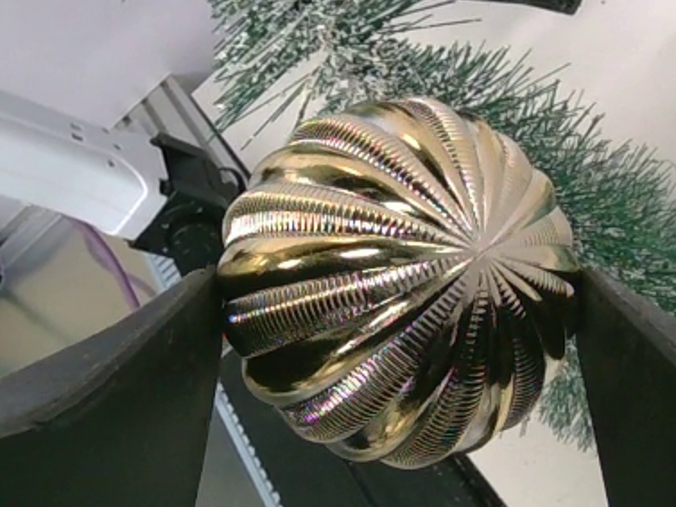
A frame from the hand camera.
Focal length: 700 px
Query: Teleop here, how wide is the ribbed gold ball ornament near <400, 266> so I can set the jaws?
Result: roughly 7 centimetres
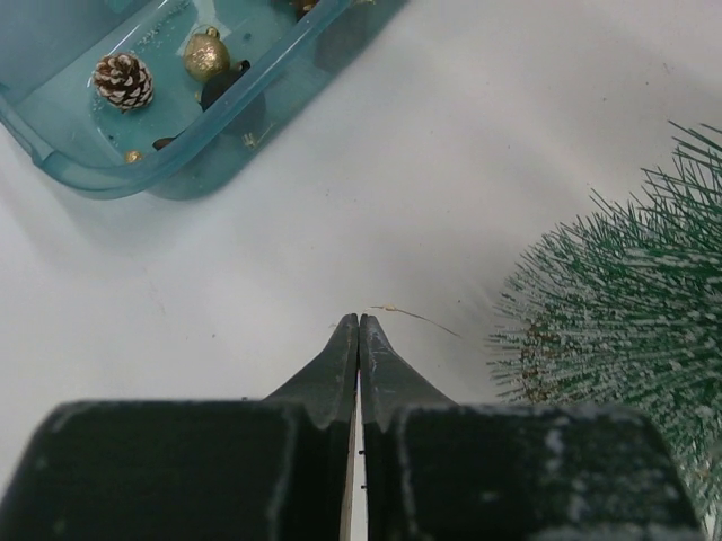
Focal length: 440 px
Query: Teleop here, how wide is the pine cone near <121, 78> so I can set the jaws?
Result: roughly 4 centimetres
